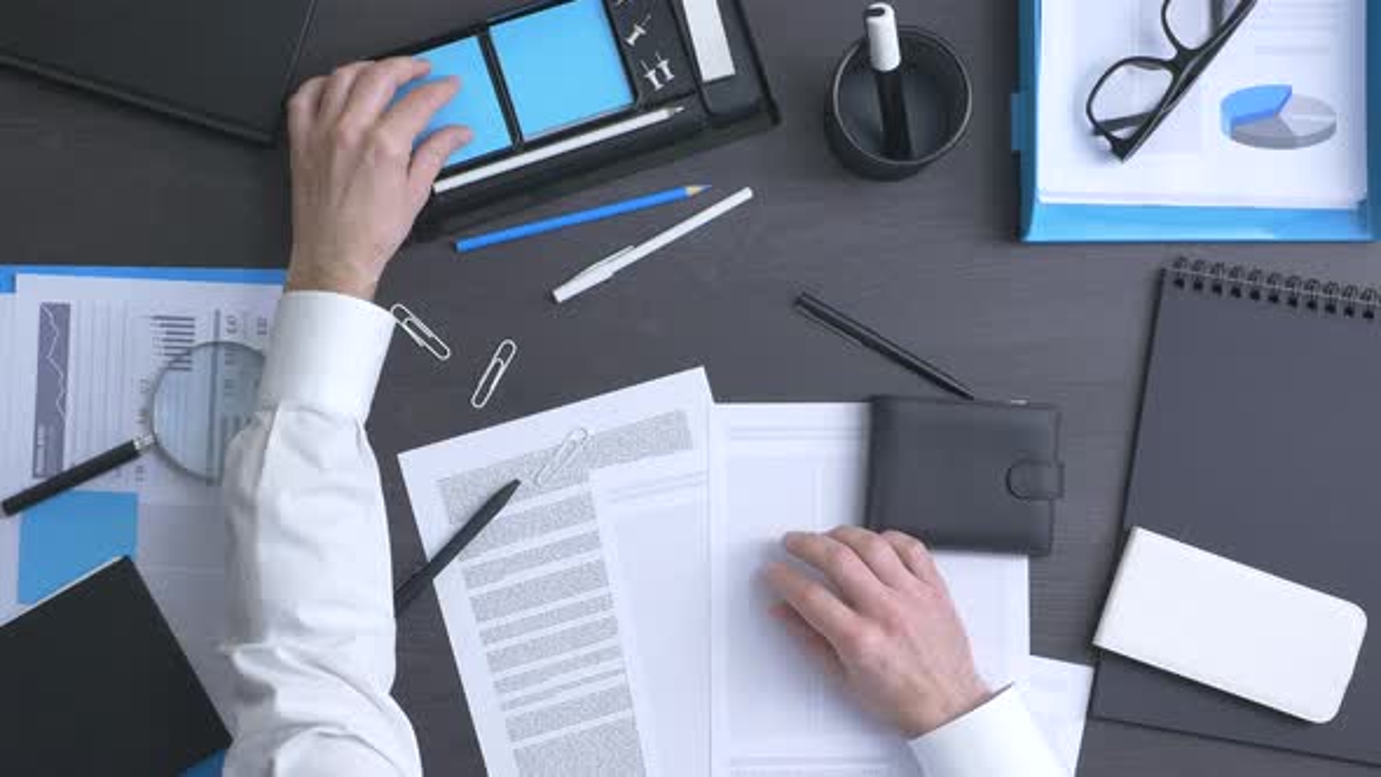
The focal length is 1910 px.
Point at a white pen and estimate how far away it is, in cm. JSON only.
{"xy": [555, 148], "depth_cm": 120.4}
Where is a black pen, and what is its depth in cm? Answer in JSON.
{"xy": [878, 345], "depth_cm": 123.2}
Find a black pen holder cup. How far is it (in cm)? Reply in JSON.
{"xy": [923, 106], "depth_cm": 122.3}
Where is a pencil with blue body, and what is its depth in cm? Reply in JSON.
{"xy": [576, 218], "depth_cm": 123.2}
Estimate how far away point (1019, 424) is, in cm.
121.7
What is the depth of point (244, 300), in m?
1.23
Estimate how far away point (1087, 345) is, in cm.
124.5
